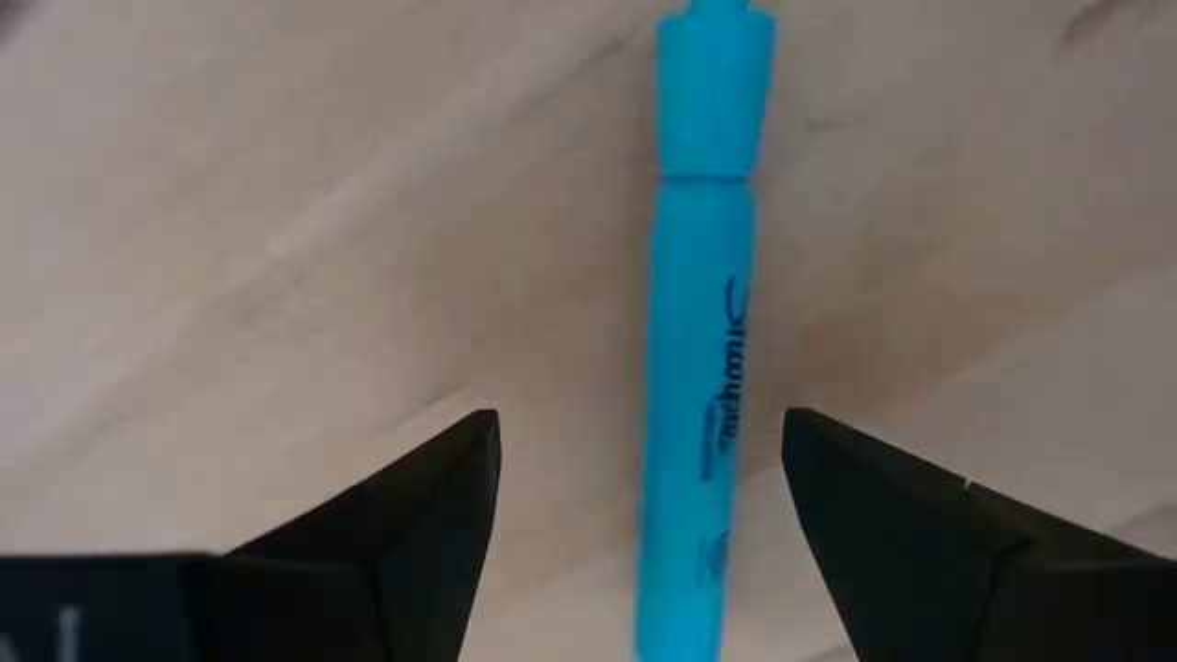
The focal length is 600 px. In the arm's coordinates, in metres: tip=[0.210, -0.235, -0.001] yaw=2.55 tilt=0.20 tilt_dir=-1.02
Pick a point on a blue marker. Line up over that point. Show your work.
Blue marker: pixel (712, 39)
Going straight down, the gripper lands at: (649, 436)
Offset right in the picture ≈ 0.008 m
Offset up in the picture ≈ 0.068 m
Picture right, in the arm's axes = (cos(yaw), sin(yaw)) = (cos(2.55), sin(2.55)) = (-0.830, 0.558)
Picture up, in the arm's axes = (-sin(yaw), cos(yaw)) = (-0.558, -0.830)
Move = offset right × picture right + offset up × picture up = 0.008 × (-0.830, 0.558) + 0.068 × (-0.558, -0.830) = (-0.045, -0.052) m
Target = tip + move = (0.210, -0.235) + (-0.045, -0.052) = (0.165, -0.287) m
Length of the move = √((-0.045)² + (-0.052)²) = 0.069 m
Already lined up (within 0.02 m)? 0.069 ≥ 0.02, so no
